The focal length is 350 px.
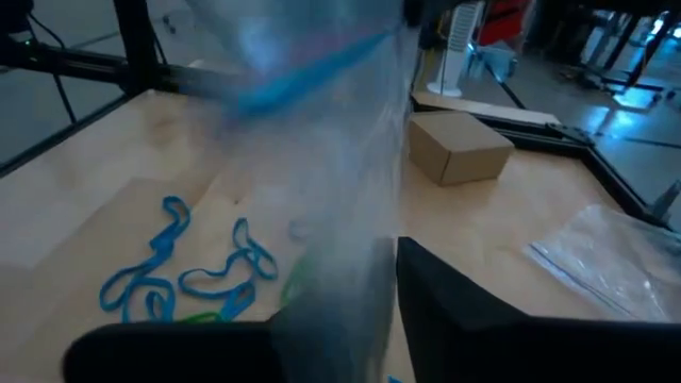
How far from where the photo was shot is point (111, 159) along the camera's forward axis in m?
0.41

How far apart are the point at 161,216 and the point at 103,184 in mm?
88

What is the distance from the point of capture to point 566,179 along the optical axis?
1.636ft

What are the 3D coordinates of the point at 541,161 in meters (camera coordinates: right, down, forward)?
(0.307, -0.050, 0.536)

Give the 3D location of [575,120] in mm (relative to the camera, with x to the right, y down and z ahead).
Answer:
(1889, -590, 2799)

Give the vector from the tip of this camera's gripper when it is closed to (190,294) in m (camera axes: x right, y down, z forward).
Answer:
(-0.133, 0.062, 0.166)

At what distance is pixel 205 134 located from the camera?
478 mm

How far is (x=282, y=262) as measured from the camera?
0.31 meters

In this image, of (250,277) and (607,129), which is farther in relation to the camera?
(607,129)

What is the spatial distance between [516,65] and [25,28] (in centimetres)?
433.2

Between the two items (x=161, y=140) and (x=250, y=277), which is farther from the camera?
(x=161, y=140)

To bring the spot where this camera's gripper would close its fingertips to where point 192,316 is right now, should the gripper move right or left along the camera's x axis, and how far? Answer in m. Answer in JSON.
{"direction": "left", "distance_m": 0.125}

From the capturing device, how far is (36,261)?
0.28 metres

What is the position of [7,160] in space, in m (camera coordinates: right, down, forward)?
(-0.376, -0.037, 0.383)

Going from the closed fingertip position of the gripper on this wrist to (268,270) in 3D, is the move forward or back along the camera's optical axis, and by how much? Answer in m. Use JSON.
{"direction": "forward", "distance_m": 0.194}

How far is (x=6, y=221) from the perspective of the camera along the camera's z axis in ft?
1.02

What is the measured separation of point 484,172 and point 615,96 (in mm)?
4053

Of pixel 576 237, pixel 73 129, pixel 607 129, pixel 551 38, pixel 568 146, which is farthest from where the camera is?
pixel 551 38

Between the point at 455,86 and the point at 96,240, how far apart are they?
9.853 feet

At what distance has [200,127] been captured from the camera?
0.49 metres

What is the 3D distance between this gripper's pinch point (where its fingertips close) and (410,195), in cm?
32.0

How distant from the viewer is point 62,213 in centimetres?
32.8

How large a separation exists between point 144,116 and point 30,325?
0.34 meters

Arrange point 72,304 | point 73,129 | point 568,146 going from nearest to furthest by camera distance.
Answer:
point 72,304, point 73,129, point 568,146

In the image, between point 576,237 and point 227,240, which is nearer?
point 227,240

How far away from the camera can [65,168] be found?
38.3 centimetres

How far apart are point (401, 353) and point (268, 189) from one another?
22.6 centimetres
